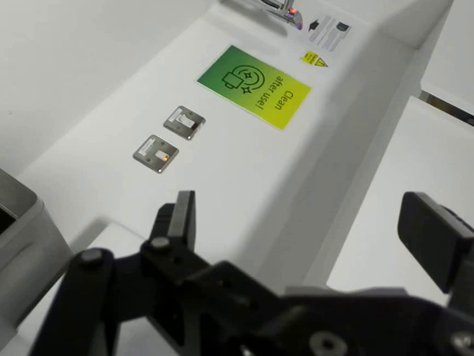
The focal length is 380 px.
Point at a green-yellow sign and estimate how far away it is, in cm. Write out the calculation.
Location: (241, 77)
Edge pixels: (214, 62), (297, 109)
Apparent size = √((297 - 214)² + (109 - 62)²) = 95 px
True size ≈ 28.9 cm
Depth = focal length · true size / apparent size = 380 · 28.9 / 95 = 115.6 cm
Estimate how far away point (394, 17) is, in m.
1.298
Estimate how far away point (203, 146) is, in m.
0.974
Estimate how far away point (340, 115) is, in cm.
110.4
